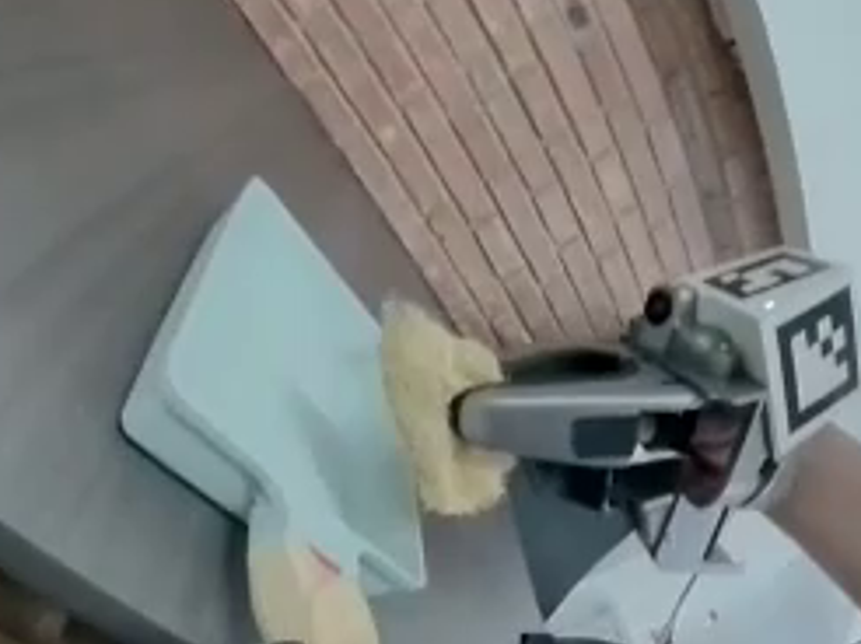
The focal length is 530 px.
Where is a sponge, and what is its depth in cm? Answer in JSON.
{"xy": [432, 407], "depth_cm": 21.3}
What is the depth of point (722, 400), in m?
0.193
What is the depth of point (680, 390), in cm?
20.6
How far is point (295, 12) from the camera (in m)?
0.661
